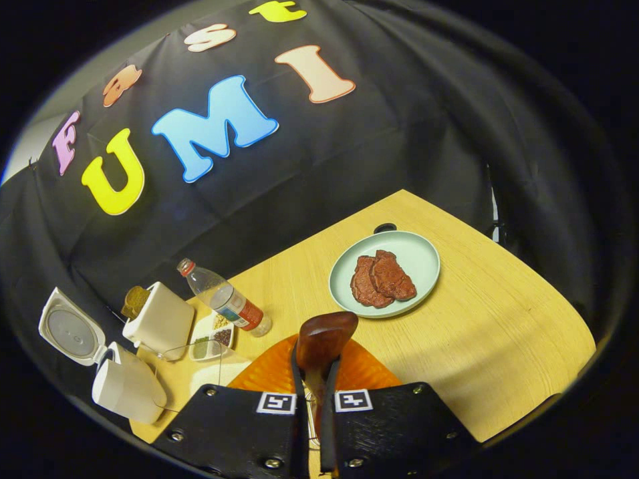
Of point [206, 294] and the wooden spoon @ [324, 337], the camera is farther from point [206, 294].
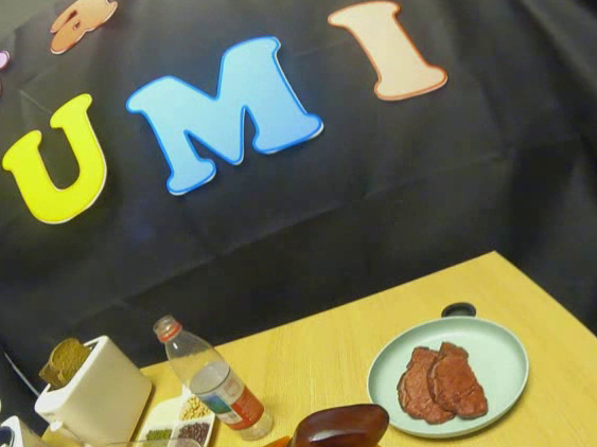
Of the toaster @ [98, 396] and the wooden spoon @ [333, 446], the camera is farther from the toaster.
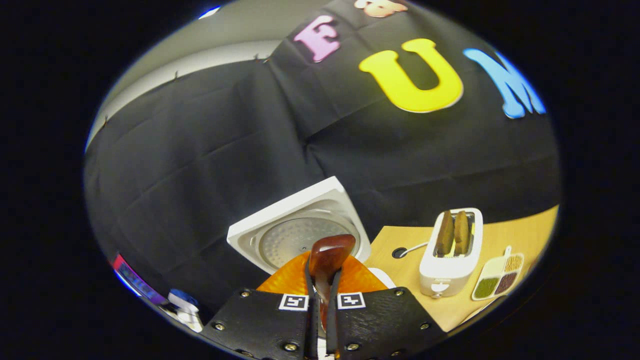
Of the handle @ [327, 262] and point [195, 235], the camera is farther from point [195, 235].
